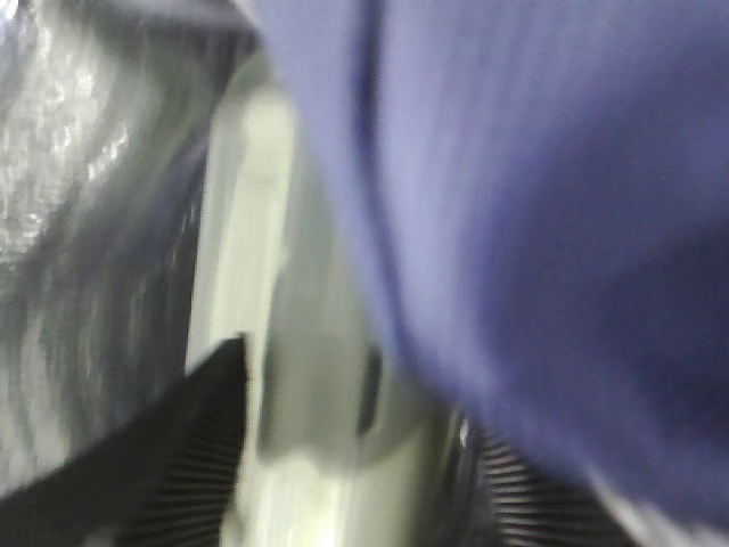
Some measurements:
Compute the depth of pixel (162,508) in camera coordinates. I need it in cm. 6.5 centimeters.
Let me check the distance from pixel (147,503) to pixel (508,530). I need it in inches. 2.3 inches.
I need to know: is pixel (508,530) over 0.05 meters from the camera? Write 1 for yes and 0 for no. 1
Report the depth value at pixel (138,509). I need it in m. 0.062 meters.
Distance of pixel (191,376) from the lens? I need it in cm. 9.7 centimeters.
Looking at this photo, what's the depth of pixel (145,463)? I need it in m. 0.073 meters.
